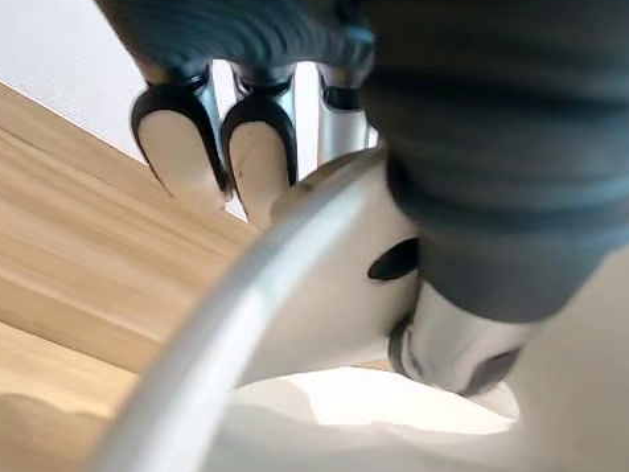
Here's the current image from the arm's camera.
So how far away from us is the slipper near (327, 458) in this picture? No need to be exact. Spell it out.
Thirteen centimetres.
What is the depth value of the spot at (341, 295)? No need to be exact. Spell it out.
Eight centimetres.
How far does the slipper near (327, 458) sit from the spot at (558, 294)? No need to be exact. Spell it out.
Ten centimetres.
